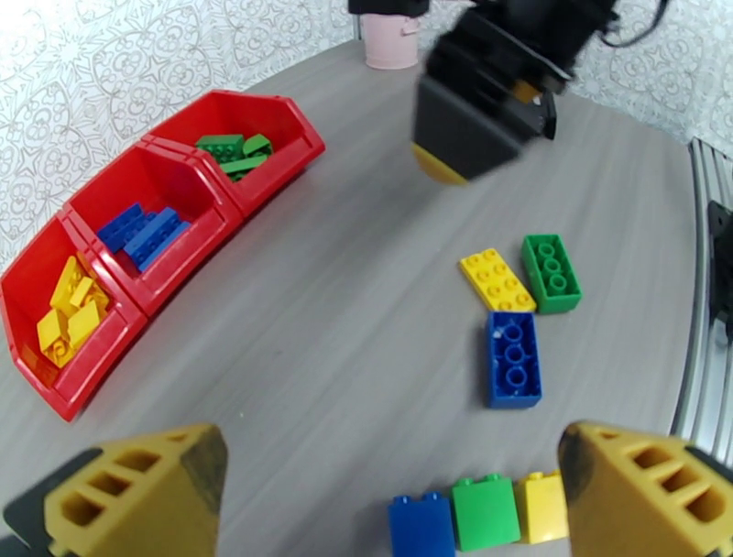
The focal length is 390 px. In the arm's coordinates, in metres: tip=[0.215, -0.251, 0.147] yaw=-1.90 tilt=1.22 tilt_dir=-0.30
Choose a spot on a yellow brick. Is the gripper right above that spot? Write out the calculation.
Yellow brick: at (486, 271)
Where the gripper would land: (397, 502)
Error right in the picture ≈ 0.072 m
Error up in the picture ≈ 0.166 m
Picture right, in the arm's axes = (cos(yaw), sin(yaw)) = (cos(-1.90), sin(-1.90)) = (-0.323, -0.946)
Picture up, in the arm's axes = (-sin(yaw), cos(yaw)) = (0.946, -0.323)
Move = error right · picture right + error up · picture up = 0.072 · (-0.323, -0.946) + 0.166 · (0.946, -0.323) = (0.134, -0.122) m
New position = tip + move = (0.215, -0.251) + (0.134, -0.122) = (0.349, -0.373) m
Distance to move = √(0.134² + (-0.122)²) = 0.181 m
Lined up (within 0.02 m)? 0.181 ≥ 0.02, so no
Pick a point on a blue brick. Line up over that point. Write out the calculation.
Blue brick: at (146, 242)
Where the gripper would land: (397, 502)
Error right in the picture ≈ -0.224 m
Error up in the picture ≈ 0.192 m
Picture right, in the arm's axes = (cos(yaw), sin(yaw)) = (cos(-1.90), sin(-1.90)) = (-0.323, -0.946)
Picture up, in the arm's axes = (-sin(yaw), cos(yaw)) = (0.946, -0.323)
Move = error right · picture right + error up · picture up = -0.224 · (-0.323, -0.946) + 0.192 · (0.946, -0.323) = (0.254, 0.150) m
New position = tip + move = (0.215, -0.251) + (0.254, 0.150) = (0.469, -0.101) m
Distance to move = √(0.254² + 0.150²) = 0.295 m
Lined up before the move (within 0.02 m)? 0.295 ≥ 0.02, so no
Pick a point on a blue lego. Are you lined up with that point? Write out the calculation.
Blue lego: at (515, 381)
Where the gripper would land: (397, 502)
Error right in the picture ≈ 0.078 m
Error up in the picture ≈ 0.076 m
Picture right, in the arm's axes = (cos(yaw), sin(yaw)) = (cos(-1.90), sin(-1.90)) = (-0.323, -0.946)
Picture up, in the arm's axes = (-sin(yaw), cos(yaw)) = (0.946, -0.323)
Move = error right · picture right + error up · picture up = 0.078 · (-0.323, -0.946) + 0.076 · (0.946, -0.323) = (0.047, -0.098) m
New position = tip + move = (0.215, -0.251) + (0.047, -0.098) = (0.262, -0.349) m
Distance to move = √(0.047² + (-0.098)²) = 0.109 m
Lined up (within 0.02 m)? 0.109 ≥ 0.02, so no
